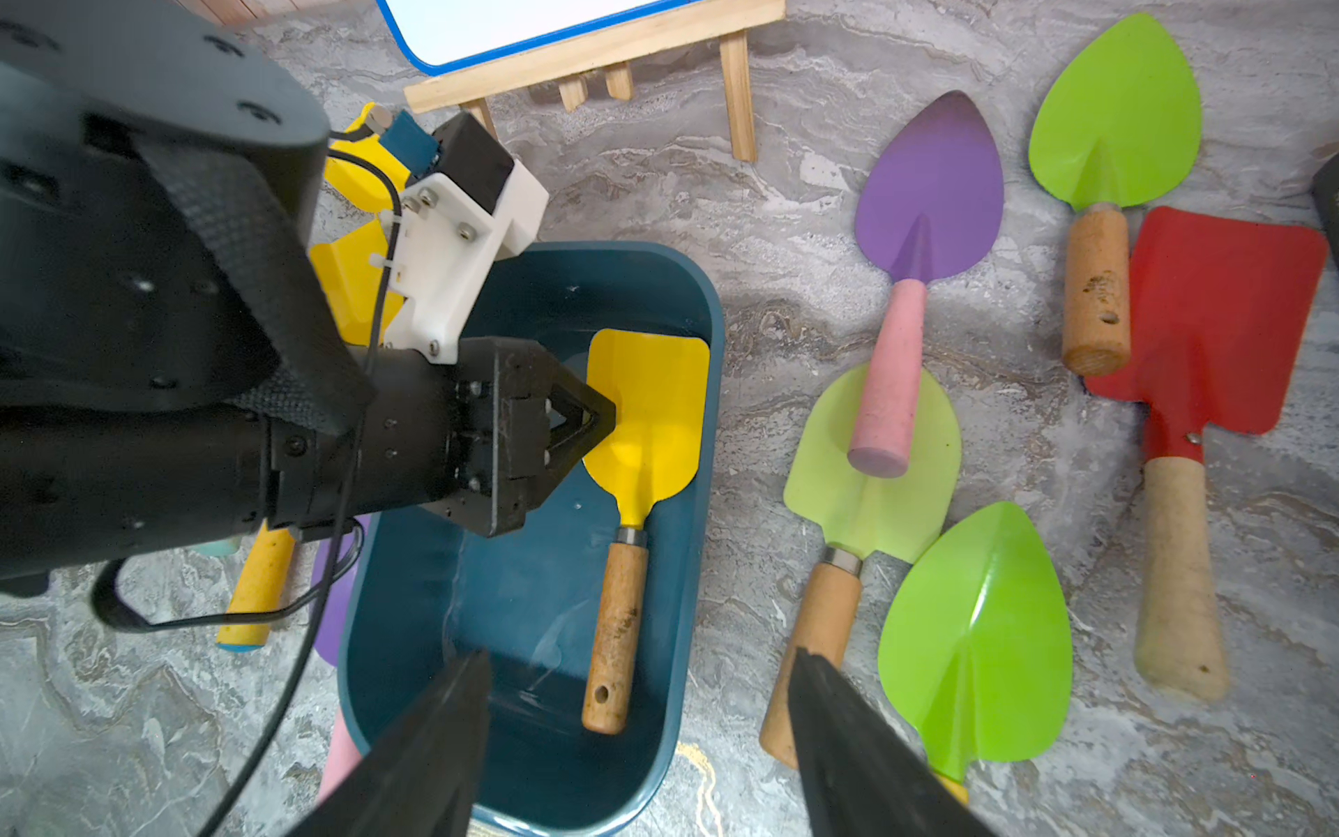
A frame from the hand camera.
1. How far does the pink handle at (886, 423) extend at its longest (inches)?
4.1
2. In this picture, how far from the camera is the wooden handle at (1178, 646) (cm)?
16.6
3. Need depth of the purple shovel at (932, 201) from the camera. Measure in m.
0.268
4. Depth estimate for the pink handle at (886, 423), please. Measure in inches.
8.4
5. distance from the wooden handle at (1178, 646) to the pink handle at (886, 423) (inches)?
4.6
